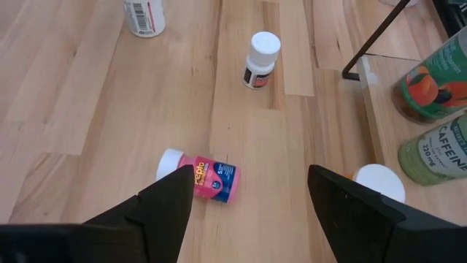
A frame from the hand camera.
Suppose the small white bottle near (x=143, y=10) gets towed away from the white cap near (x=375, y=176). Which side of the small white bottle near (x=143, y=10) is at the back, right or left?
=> right
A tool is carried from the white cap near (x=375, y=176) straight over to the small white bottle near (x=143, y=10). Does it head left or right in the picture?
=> left
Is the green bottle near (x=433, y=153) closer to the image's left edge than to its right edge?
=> no
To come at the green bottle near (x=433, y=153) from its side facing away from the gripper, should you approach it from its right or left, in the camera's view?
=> right
